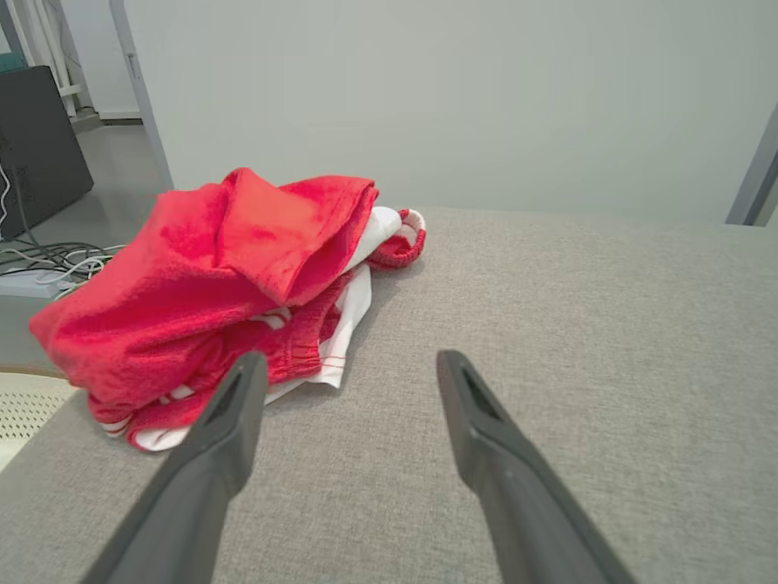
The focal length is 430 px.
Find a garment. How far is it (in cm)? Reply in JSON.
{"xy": [216, 278], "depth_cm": 19.7}
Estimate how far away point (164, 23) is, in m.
0.636
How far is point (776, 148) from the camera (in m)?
0.555
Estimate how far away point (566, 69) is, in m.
0.562
